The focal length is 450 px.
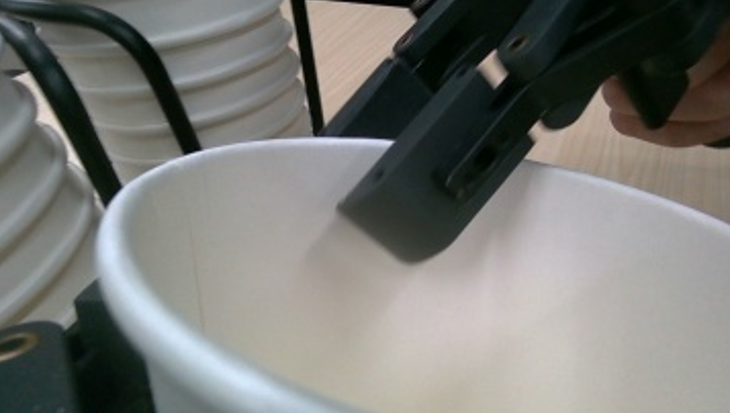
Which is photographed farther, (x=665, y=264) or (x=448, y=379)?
(x=448, y=379)

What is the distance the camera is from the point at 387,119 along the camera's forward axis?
4.92 inches

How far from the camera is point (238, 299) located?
0.258 ft

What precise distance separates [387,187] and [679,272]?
0.053 metres

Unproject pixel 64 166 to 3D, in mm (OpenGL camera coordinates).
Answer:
(-80, 11, -120)

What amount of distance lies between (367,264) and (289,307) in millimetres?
17

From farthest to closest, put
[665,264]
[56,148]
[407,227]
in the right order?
[56,148]
[407,227]
[665,264]

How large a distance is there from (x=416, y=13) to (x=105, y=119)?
113mm

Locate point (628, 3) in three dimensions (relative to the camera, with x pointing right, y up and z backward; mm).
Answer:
(48, 37, -77)

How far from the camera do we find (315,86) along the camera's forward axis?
0.678 ft

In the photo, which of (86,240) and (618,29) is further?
(86,240)

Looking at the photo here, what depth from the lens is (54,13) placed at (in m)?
0.122

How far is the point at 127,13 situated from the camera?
13.0 centimetres

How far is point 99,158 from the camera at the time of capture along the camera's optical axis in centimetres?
12.0

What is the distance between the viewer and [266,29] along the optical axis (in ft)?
0.527

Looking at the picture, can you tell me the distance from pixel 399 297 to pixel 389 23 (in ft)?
1.380

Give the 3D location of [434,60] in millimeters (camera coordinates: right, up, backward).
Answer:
(21, 44, -132)

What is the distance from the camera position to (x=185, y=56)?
0.142 m

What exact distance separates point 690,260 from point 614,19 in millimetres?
45

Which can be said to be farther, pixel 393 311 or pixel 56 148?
pixel 56 148

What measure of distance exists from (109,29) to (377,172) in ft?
0.290

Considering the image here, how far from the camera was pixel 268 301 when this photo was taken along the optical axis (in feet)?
0.273

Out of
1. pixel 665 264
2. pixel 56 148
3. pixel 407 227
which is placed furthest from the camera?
pixel 56 148
